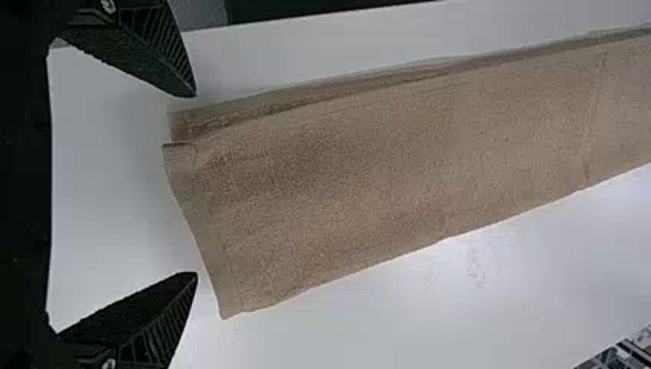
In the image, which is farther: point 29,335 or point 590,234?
point 590,234

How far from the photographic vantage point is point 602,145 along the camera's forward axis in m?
0.385

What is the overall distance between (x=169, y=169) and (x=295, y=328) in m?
0.190

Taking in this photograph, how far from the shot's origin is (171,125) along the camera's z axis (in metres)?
0.219

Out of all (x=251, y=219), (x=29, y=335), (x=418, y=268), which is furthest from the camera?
(x=418, y=268)

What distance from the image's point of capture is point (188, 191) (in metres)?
0.237

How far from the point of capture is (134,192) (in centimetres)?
22.5

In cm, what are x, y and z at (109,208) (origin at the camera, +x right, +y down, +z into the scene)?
(-14.9, 1.7, 22.3)

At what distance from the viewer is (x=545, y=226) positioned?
1.345ft

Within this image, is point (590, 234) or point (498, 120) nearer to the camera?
point (498, 120)

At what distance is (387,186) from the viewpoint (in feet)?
0.981

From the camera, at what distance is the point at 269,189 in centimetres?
25.9

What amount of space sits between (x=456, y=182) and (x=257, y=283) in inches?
8.18

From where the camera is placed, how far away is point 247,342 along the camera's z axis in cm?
30.2

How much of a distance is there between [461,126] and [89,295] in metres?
0.329

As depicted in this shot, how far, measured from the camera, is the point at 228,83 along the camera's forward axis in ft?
0.735

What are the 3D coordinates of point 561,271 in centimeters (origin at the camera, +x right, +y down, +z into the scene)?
(32.0, 12.2, 45.8)

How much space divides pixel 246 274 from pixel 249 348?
0.086 metres

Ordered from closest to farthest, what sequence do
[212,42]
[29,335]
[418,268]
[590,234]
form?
[29,335] → [212,42] → [418,268] → [590,234]

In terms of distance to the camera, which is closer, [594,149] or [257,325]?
[257,325]

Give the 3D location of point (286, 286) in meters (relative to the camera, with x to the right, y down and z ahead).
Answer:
(-0.038, 0.089, 0.288)

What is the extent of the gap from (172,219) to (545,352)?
23.14 inches

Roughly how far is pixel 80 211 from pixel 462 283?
37.5 centimetres
